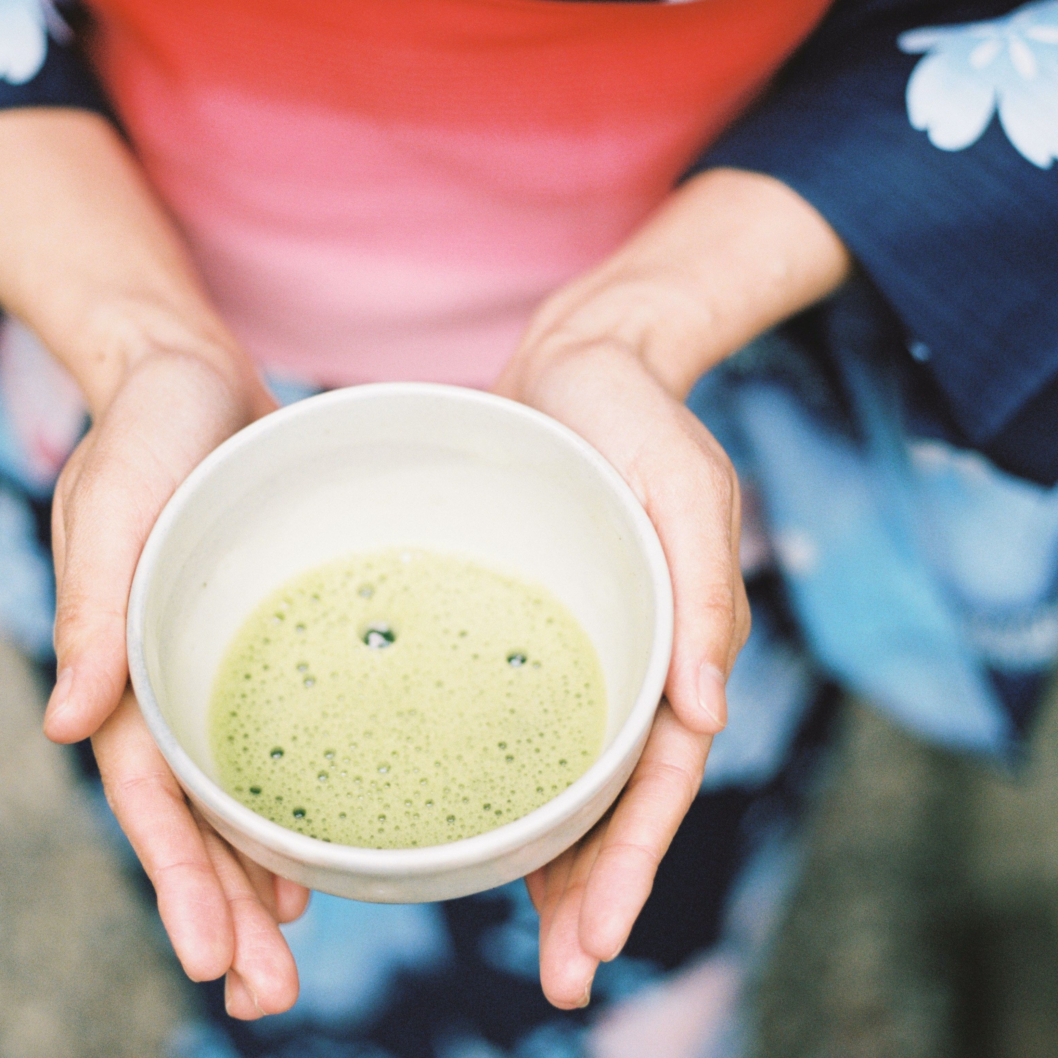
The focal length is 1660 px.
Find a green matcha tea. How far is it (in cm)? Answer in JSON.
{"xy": [404, 700], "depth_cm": 40.0}
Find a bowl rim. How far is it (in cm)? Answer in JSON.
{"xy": [448, 849], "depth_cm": 32.8}
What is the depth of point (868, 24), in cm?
44.1
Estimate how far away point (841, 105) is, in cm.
42.4
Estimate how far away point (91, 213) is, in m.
0.44
